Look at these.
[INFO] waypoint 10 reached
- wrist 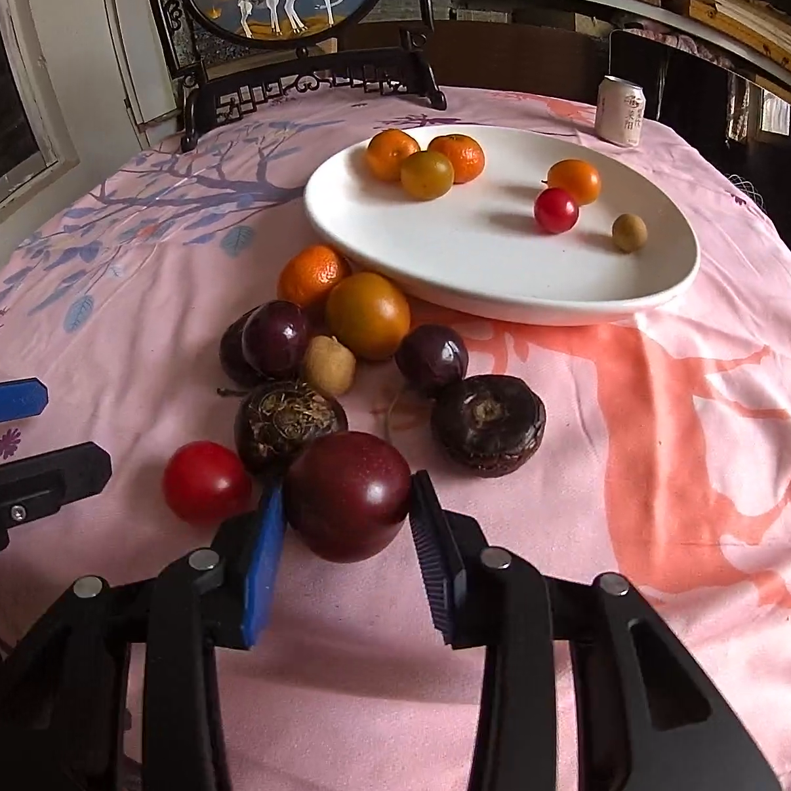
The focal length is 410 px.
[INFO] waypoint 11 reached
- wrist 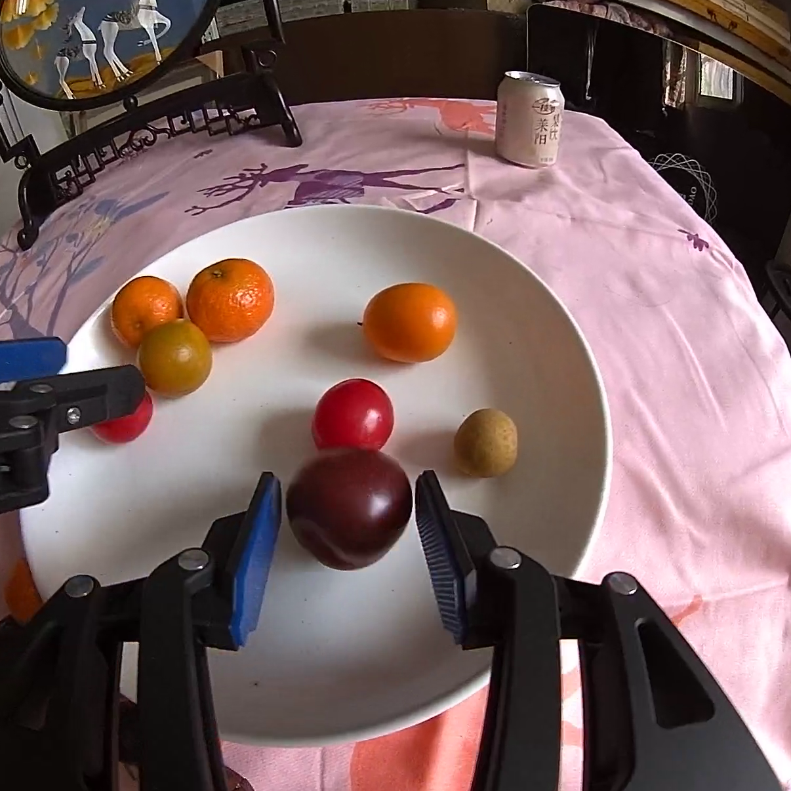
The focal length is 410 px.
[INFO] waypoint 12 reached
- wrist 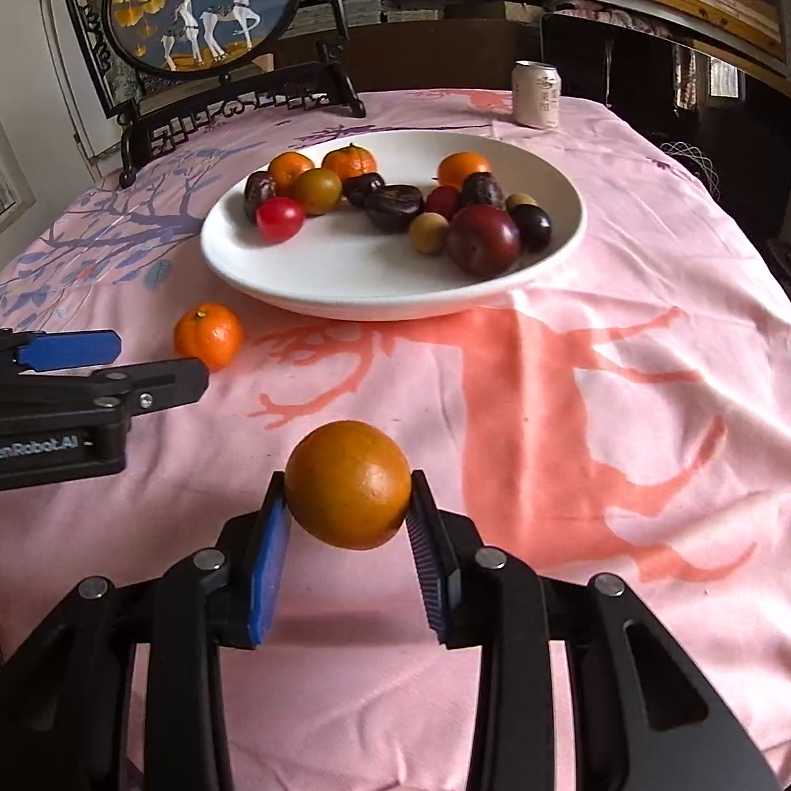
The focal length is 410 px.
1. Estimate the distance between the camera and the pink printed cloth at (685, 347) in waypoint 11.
Close to 6.7 inches.
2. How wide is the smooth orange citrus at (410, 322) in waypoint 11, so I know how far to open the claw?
Around 1.6 inches, I'd say.
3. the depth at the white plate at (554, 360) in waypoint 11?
Approximately 6.0 inches.
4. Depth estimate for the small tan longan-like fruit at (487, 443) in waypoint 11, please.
5.3 inches, roughly.
